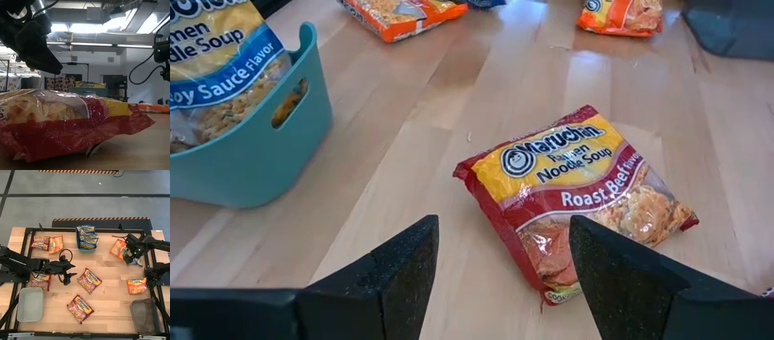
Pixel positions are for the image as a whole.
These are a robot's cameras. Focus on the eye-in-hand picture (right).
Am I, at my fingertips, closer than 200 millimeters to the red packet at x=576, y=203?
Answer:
Yes.
